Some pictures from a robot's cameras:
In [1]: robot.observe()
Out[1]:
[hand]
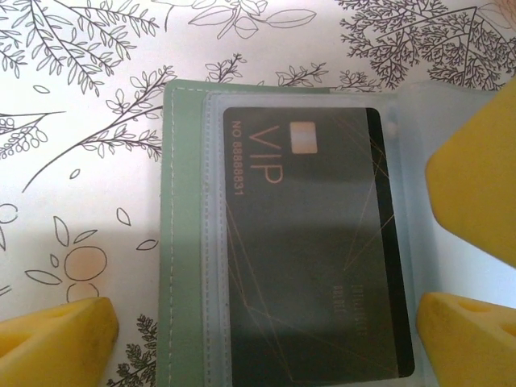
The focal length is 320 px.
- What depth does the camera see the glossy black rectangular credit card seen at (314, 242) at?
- ~96 mm
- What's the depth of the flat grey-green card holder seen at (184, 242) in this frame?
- ~93 mm
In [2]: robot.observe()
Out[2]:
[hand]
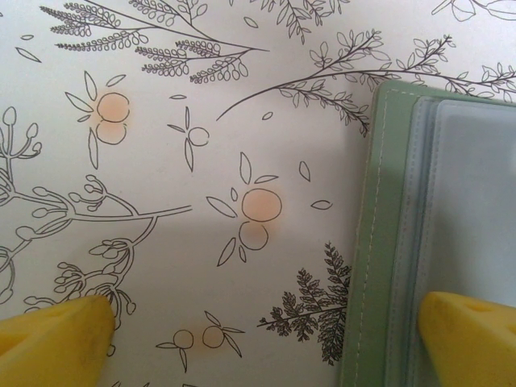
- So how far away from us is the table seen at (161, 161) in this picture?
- ~101 mm
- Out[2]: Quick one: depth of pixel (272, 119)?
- ~105 mm
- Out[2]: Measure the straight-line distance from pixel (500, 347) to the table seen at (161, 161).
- ~99 mm
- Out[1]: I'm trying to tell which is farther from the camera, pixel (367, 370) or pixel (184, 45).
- pixel (184, 45)
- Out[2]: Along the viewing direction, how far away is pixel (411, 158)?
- ~92 mm
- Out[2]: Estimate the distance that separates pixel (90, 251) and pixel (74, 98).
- ~50 mm
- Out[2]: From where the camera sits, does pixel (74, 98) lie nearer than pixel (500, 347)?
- no
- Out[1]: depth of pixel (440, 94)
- ~116 mm
